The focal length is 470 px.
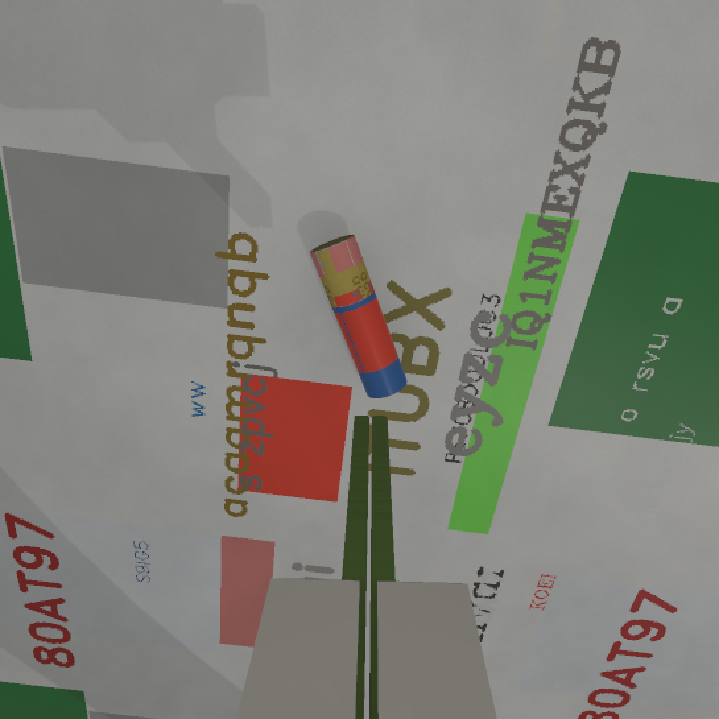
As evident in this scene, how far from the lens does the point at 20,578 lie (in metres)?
0.266

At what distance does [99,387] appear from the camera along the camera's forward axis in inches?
8.61

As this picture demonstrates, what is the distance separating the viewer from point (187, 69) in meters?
0.169

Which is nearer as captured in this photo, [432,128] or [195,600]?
[432,128]

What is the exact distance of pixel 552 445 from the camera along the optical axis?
22.3 centimetres

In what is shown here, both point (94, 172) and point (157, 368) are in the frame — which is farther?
point (157, 368)

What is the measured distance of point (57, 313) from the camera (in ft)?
0.675

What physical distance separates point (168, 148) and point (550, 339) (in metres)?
0.171

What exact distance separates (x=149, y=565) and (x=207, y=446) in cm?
8.8

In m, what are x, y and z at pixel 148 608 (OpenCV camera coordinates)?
(-0.121, 0.144, 0.272)

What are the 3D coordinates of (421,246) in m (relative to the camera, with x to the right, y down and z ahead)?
(0.025, -0.045, 0.190)

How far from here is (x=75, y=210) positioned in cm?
18.9

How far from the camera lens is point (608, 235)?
0.186m

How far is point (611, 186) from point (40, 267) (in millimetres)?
231

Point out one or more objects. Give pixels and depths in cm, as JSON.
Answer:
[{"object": "battery", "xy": [359, 315], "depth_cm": 18.3}]

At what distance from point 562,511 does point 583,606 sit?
2.67 inches

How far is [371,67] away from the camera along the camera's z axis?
16.7 cm

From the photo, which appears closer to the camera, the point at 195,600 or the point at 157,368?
the point at 157,368
